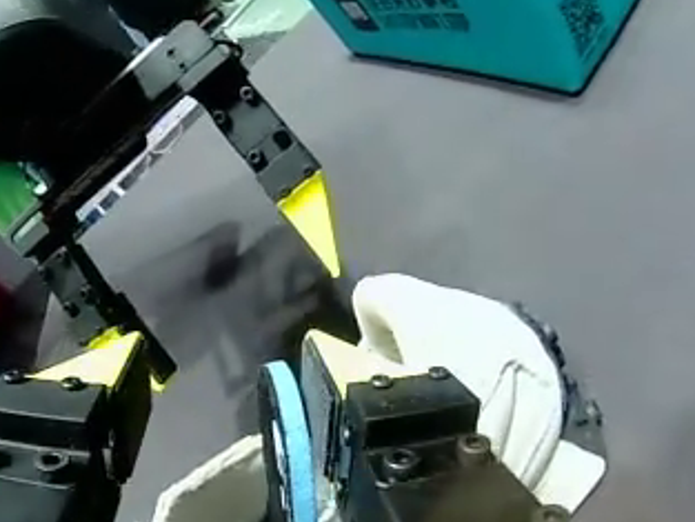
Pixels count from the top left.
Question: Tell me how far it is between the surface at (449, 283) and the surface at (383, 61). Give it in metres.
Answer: Estimated: 0.333m.

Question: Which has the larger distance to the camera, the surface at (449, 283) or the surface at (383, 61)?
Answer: That's the surface at (383, 61).

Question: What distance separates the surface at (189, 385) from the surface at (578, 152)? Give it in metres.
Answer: Approximately 0.321m.

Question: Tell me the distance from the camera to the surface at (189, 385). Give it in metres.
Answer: 0.350m.

